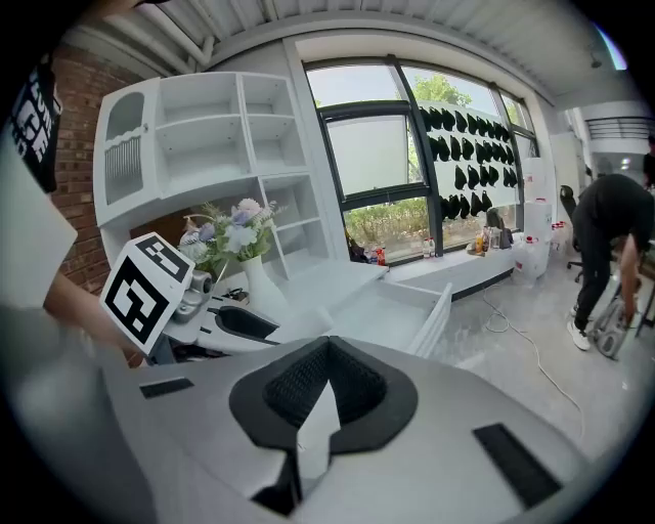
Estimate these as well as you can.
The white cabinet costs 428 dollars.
Query: Depth estimate for the drawer near x=409, y=306, please. In m, please.
Result: 0.54
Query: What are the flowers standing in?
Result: A white vase
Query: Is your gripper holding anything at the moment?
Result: I can't see my gripper holding anything.
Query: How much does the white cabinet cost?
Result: 428 dollars
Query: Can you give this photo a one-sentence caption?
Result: A wide-angle view of a bright room with a white shelving unit, a vase of flowers and a person bending over on the right.
